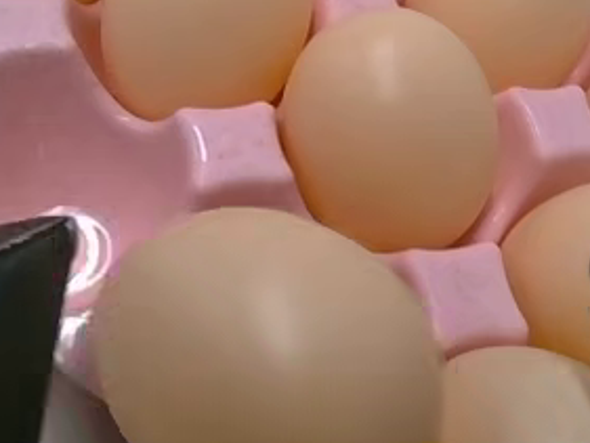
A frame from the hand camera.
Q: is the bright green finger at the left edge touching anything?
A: The piece at the left edge is black, not bright green, and I can't tell for sure if it's touching anything.
Q: Estimate depth: the egg near 269,364. Use cm. Tell me briefly.
A: Maybe 9.2 centimetres.
Q: The spot at 567,131 closer than the spot at 295,244? Return a boolean.
A: false
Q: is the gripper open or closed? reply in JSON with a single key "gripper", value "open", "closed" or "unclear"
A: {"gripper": "unclear"}
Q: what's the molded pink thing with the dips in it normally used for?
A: It's a tray for holding eggs so they don't roll around or break.
Q: how far the spot at 297,36 from the spot at 567,131
Use cm. Tell me briefly.
A: My estimate is 5.5 centimetres.
Q: Distance, the egg near 269,364 to the spot at 364,420? Use cm. Tell me briefly.
A: They're about 1.3 centimetres apart.
